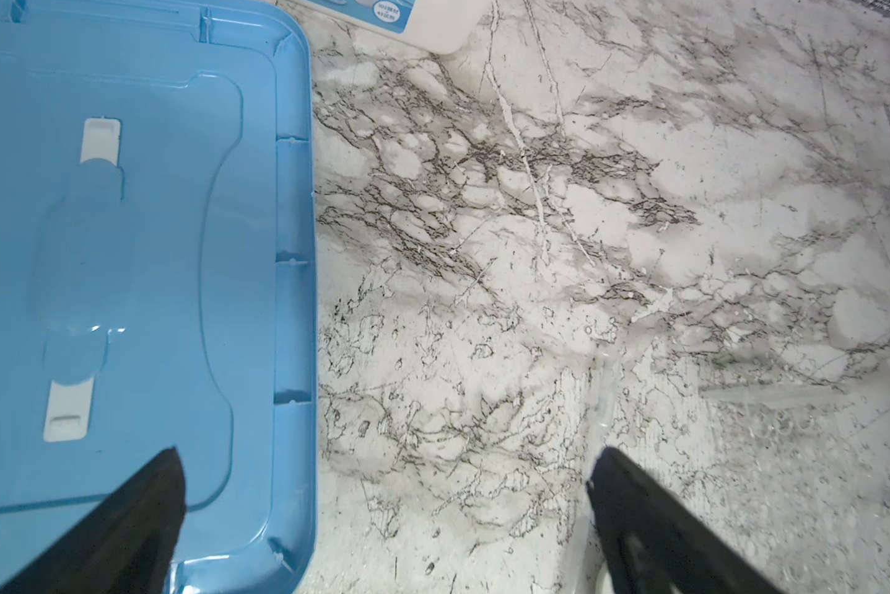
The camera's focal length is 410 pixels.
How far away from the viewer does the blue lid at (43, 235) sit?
22.6 cm
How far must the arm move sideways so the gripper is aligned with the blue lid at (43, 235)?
left 18.4 cm
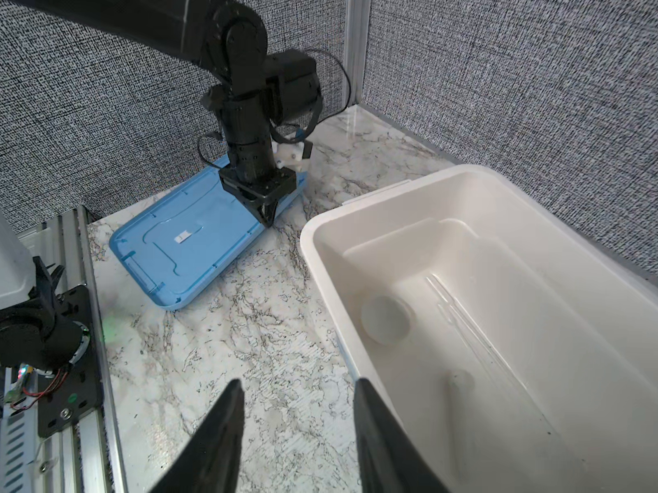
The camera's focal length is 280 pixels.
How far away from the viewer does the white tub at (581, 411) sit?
27.9 cm
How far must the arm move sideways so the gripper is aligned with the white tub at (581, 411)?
right 28.7 cm
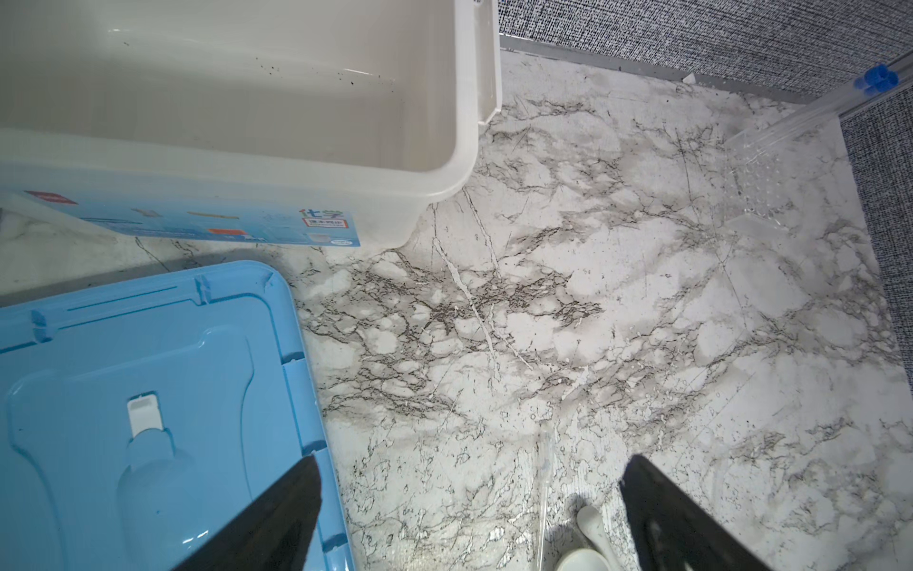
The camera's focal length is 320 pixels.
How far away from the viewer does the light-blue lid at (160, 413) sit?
25.3 cm
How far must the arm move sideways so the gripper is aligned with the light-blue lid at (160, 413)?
left 24.4 cm
